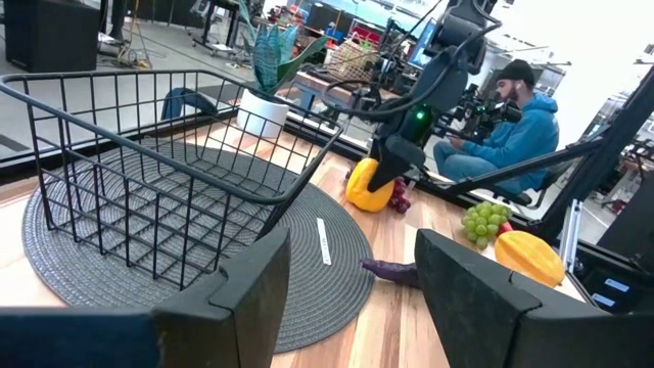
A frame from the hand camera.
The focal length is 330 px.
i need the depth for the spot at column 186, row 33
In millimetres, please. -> 5551 mm
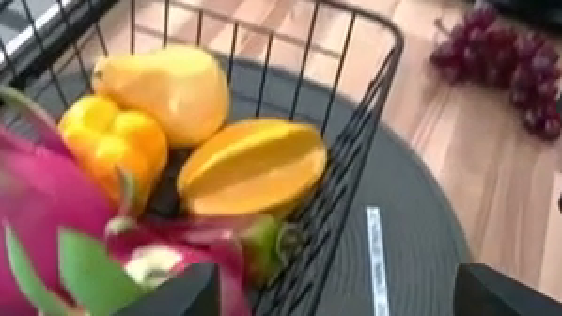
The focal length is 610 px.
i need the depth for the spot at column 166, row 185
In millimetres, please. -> 402 mm
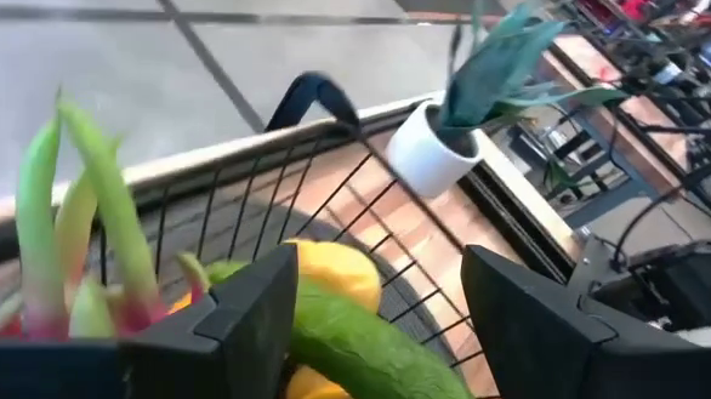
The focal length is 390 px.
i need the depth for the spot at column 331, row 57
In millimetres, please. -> 2177 mm
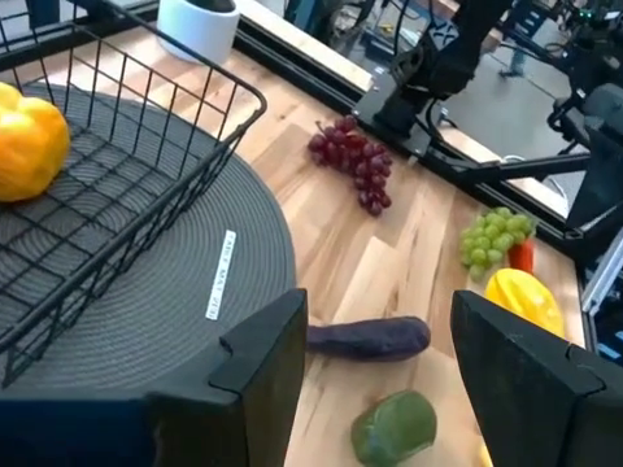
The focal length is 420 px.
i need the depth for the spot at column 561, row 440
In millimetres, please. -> 59 mm
